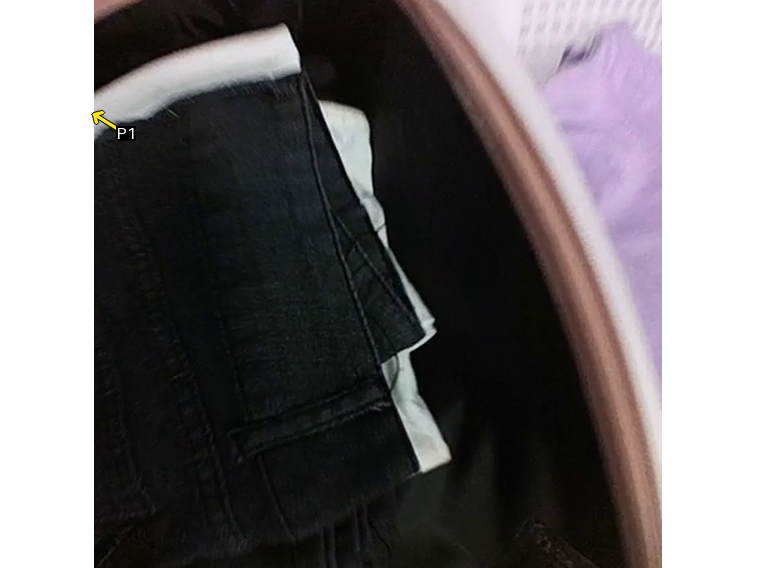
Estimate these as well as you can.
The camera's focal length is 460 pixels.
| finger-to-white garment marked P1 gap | 8.5 inches |
